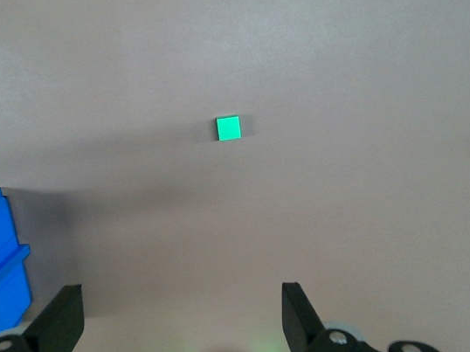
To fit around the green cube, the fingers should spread 3.7 cm.
